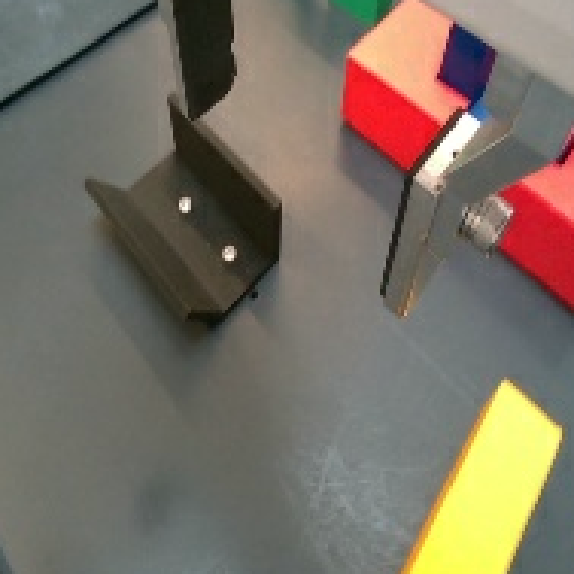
(1) Say the depth of the dark L-shaped fixture @ (195, 229).
[A] 14.3 inches
[B] 30.7 inches
Solution: [A]
(2) Point (408, 387) closer than 5 inches to the lens?
[A] Yes
[B] No
Solution: [B]
(3) What's the camera's distance to point (101, 365)?
[A] 12.6 inches
[B] 18.5 inches
[C] 27.1 inches
Solution: [A]
(4) distance camera point (517, 293)
[A] 3.6 inches
[B] 13.9 inches
[C] 7.1 inches
Solution: [B]
